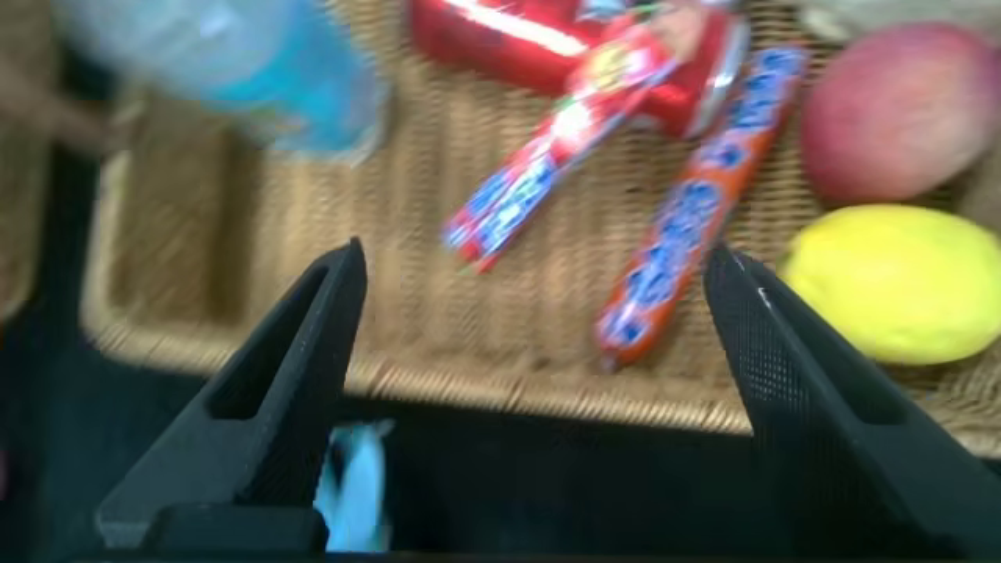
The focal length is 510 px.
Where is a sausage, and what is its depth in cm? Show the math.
Pixel: (696, 227)
Edges: (607, 363), (789, 47)
Size in the image = sqrt((789 - 607)**2 + (363 - 47)**2) = 365 px
Real size ~ 16.6 cm
Distance from the camera = focal length * real size / size in the image = 510 * 16.6 / 365 = 23.2 cm
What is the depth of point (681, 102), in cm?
21.4
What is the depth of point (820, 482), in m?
0.084
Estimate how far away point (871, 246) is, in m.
0.198
